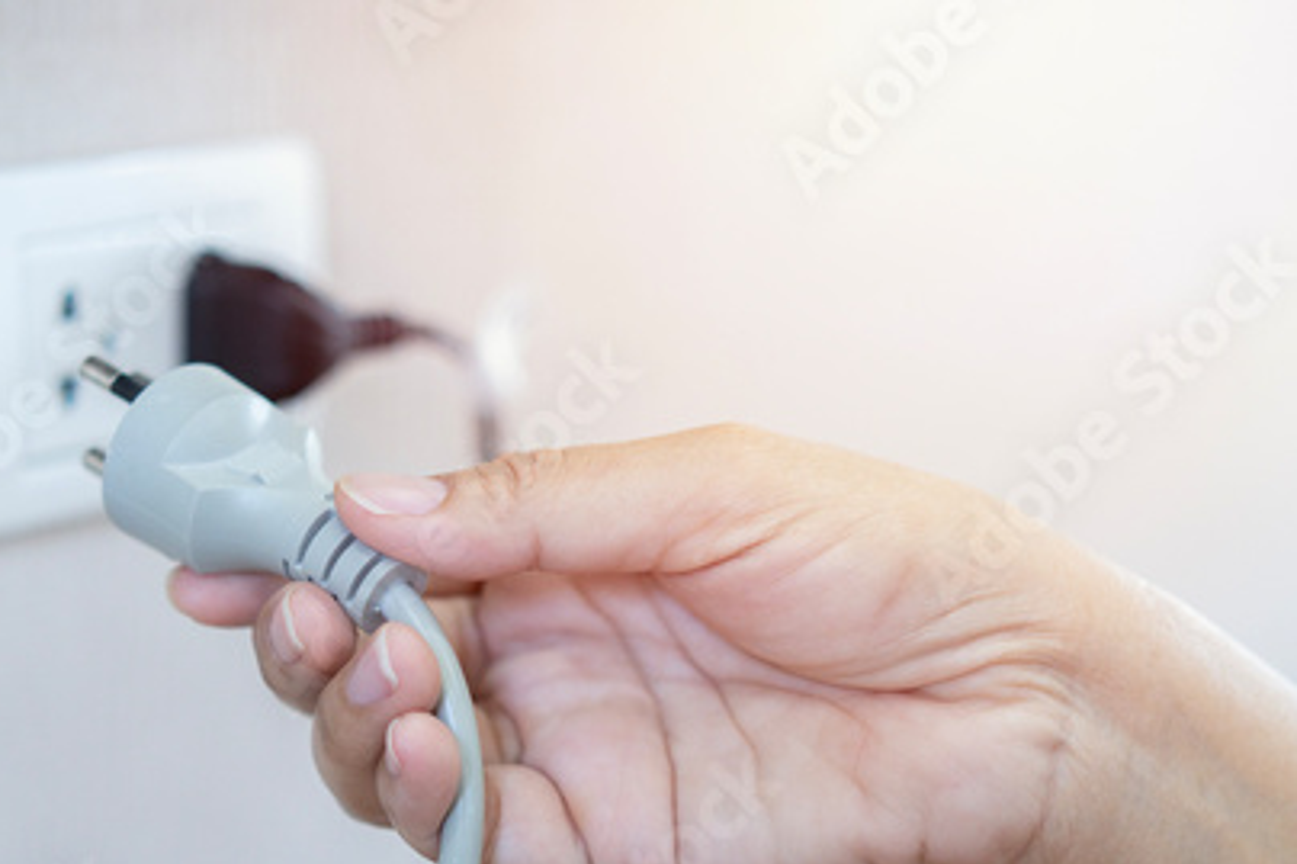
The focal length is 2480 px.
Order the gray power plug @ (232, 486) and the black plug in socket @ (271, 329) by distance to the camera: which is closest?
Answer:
the gray power plug
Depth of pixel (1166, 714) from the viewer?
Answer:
22.5 in
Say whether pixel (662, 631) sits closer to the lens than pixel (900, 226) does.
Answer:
yes
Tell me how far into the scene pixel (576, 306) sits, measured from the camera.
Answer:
24.2 in
